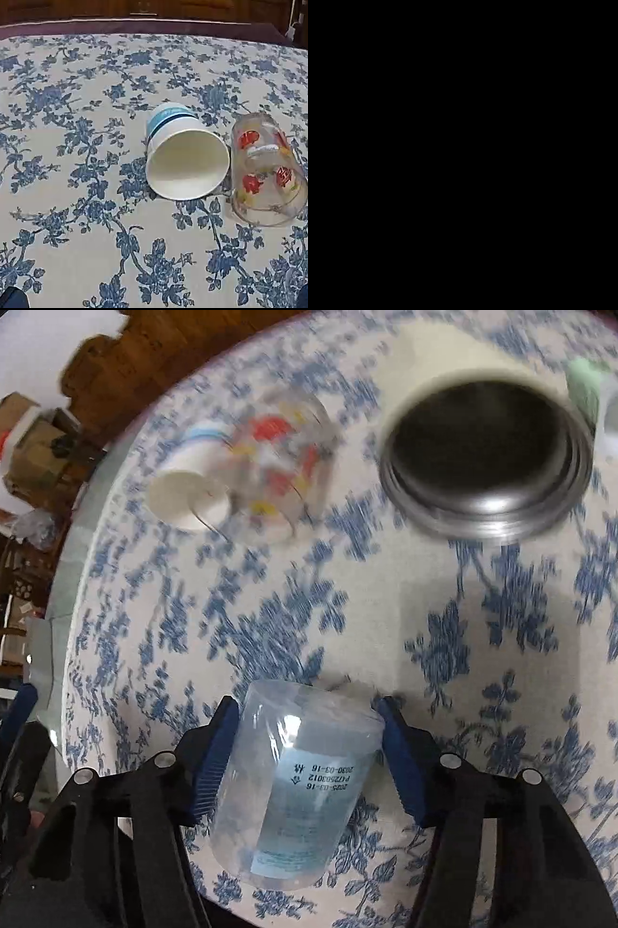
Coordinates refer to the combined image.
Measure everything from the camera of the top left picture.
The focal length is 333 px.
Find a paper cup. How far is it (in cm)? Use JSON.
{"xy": [184, 162], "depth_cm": 27.9}
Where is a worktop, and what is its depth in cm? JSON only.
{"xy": [68, 236], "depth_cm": 25.9}
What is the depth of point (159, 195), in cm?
30.1
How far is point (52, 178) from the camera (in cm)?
30.7
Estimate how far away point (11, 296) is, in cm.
9.8
